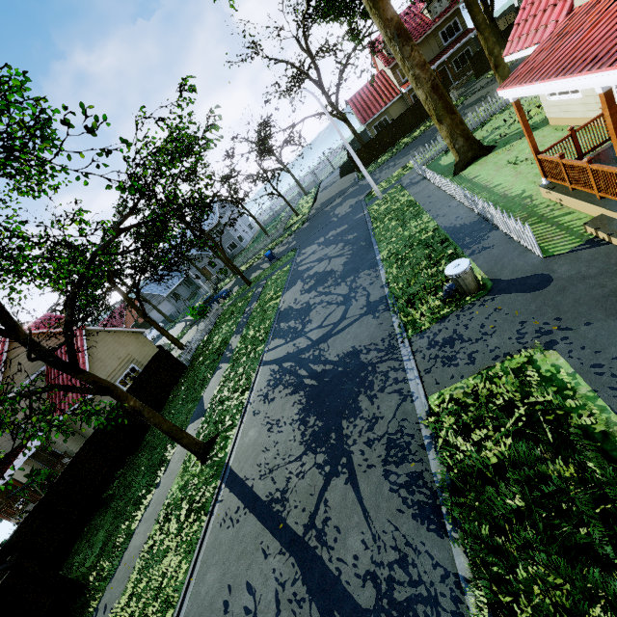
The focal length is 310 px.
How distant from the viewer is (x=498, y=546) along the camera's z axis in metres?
4.39

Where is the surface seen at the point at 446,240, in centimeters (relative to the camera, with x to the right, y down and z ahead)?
(519, -255, 1158)

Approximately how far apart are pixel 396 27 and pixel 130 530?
22.8m

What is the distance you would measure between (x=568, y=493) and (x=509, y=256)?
20.4 feet

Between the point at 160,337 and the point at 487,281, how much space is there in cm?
4382

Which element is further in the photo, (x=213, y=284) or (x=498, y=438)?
(x=213, y=284)

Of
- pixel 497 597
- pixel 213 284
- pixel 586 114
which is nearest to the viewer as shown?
pixel 497 597

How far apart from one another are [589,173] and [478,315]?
158 inches

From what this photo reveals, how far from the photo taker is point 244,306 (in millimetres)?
24594

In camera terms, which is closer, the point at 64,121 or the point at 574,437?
the point at 574,437

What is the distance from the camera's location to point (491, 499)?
16.2 feet

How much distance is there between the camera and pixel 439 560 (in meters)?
4.82

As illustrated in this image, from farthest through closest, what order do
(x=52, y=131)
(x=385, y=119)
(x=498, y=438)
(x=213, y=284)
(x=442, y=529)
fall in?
(x=213, y=284) → (x=385, y=119) → (x=52, y=131) → (x=498, y=438) → (x=442, y=529)

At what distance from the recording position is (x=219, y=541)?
8109 mm

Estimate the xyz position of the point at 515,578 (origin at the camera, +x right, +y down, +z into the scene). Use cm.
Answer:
(272, 356, 406)

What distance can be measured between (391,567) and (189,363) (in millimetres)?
19418

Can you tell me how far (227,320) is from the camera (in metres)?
24.3

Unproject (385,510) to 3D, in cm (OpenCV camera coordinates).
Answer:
(147, 387, 591)

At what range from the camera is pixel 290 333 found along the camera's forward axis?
49.3 ft

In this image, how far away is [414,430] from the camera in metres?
6.79

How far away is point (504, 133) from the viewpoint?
49.9ft

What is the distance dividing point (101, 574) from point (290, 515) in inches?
320

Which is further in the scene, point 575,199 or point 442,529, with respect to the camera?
point 575,199
